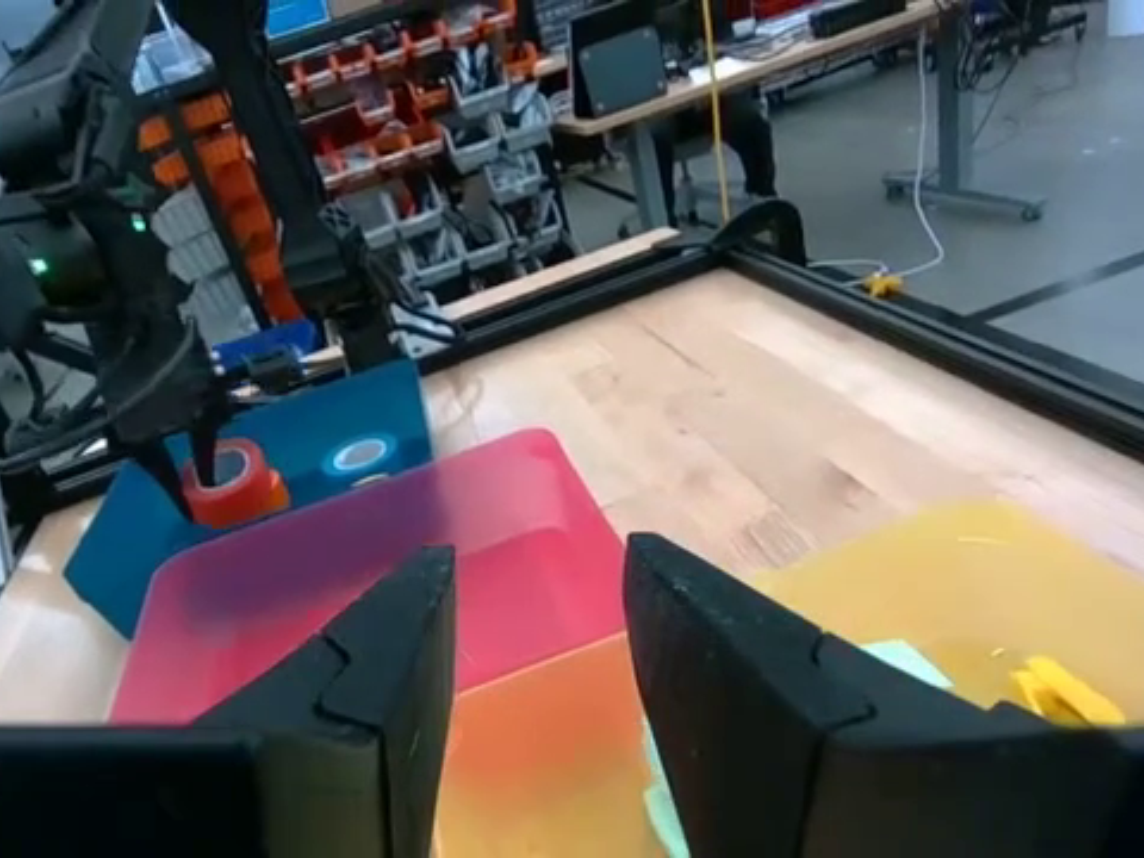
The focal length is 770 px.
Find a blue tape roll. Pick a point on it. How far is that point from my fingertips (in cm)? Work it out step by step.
Where the fingertips would meet: pixel (539, 568), depth: about 10.9 cm
Blue tape roll: pixel (361, 456), depth: about 60.4 cm
Forward = object depth - fingertip depth = 60.4 - 10.9 = 49.5 cm
Right of the fingertips: about -9.1 cm
Down from the fingertips: about -0.3 cm
Distance = sqrt(forward^2 + right^2 + down^2) = sqrt(49.5^2 + (-9.1)^2 + (-0.3)^2) = 50.3 cm
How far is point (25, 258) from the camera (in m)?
0.372
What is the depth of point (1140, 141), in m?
3.105
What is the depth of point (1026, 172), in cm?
319.5
